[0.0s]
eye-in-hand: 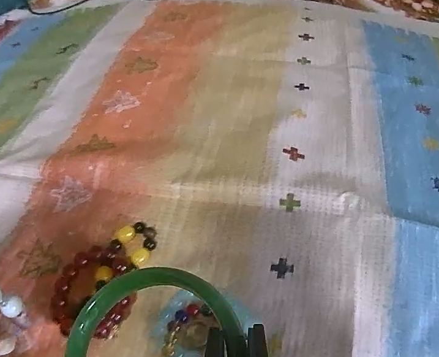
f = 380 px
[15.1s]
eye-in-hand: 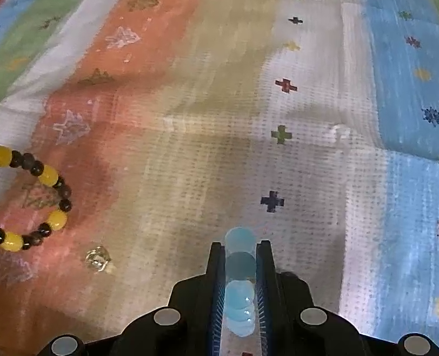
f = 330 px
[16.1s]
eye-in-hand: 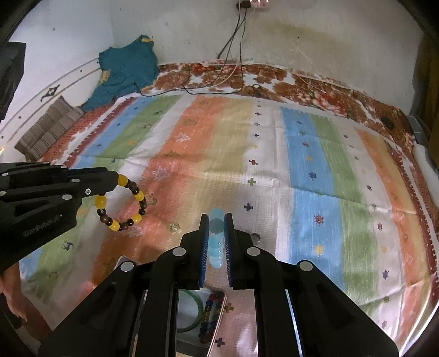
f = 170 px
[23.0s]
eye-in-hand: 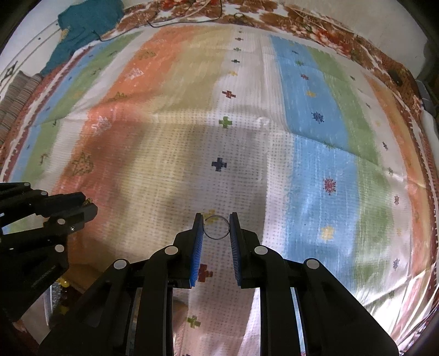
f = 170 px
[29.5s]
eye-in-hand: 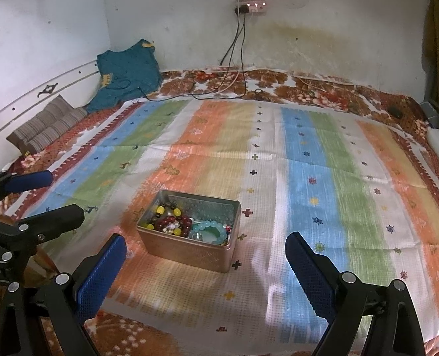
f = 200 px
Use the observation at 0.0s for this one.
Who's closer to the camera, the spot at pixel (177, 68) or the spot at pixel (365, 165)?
the spot at pixel (365, 165)

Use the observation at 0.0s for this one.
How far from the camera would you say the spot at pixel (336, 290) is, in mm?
243 millimetres

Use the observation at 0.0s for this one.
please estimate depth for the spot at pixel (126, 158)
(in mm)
341 millimetres

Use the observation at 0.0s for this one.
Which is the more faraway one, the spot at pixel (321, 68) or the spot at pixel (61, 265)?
the spot at pixel (321, 68)

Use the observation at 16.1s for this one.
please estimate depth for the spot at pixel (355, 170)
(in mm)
354 millimetres

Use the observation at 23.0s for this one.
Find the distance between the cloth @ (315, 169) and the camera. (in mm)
182 millimetres

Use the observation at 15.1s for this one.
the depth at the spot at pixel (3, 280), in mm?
215 millimetres

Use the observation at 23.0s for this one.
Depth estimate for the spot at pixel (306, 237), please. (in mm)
159 millimetres

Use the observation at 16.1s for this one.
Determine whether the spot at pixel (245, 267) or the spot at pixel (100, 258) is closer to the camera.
the spot at pixel (245, 267)

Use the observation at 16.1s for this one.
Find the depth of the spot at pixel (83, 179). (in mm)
96 millimetres

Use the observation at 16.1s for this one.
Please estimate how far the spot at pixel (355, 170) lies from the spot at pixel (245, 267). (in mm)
467 millimetres

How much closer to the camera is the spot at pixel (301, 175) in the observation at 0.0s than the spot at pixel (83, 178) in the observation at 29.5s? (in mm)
153 millimetres

